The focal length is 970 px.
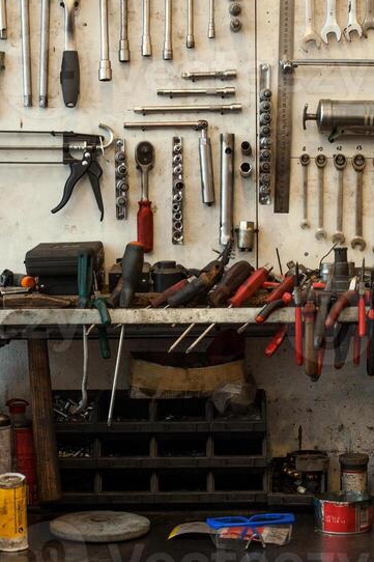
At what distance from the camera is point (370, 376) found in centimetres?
219

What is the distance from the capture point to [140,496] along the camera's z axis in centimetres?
203

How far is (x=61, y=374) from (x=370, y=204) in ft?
2.66

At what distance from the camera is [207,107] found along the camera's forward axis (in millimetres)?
2175

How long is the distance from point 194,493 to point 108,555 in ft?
0.85

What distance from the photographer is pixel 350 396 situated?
7.32 feet

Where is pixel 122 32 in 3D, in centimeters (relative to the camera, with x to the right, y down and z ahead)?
(-14, -54, 218)

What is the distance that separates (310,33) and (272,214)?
400 mm

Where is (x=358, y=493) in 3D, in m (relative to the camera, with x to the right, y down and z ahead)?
(0.36, 0.44, 2.00)

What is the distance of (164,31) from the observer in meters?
2.19

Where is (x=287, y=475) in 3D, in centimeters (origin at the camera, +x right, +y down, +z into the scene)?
(22, 42, 210)

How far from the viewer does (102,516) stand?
199 cm

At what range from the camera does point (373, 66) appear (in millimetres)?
2157

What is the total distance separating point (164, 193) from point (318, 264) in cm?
38

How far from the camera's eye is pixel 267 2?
2.17 m

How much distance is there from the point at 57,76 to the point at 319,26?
59 centimetres

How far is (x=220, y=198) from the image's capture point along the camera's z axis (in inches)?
85.9

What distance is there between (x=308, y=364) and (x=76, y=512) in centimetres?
59
